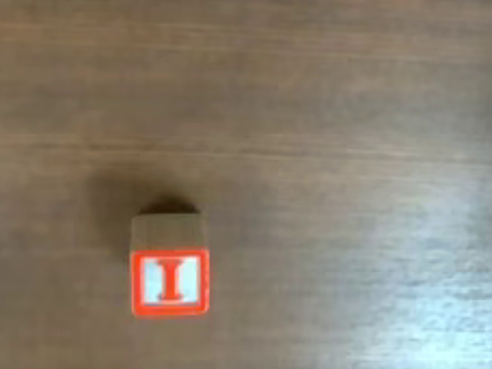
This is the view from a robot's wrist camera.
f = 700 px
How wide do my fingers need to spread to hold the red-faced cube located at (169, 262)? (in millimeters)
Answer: 30 millimeters or so.
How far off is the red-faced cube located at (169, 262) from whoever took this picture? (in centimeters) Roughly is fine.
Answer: Roughly 27 centimeters from the viewpoint.
